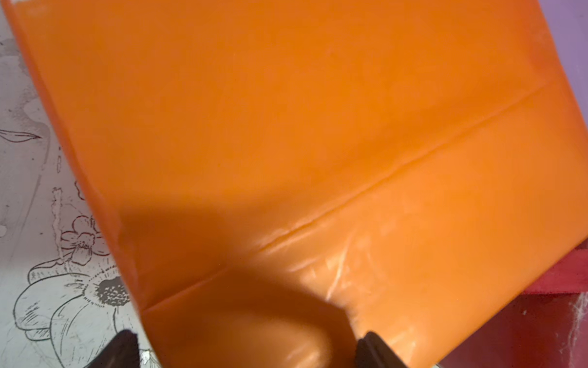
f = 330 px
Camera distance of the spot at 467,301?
approximately 11.8 cm

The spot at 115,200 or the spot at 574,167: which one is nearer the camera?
the spot at 115,200

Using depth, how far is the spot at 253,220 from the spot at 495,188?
approximately 8.9 cm

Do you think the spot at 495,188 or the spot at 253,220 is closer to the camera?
the spot at 253,220

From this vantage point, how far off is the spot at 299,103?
approximately 9.4 cm

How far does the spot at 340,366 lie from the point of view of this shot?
approximately 9.6 cm

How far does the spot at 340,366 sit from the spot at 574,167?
approximately 11.8 cm

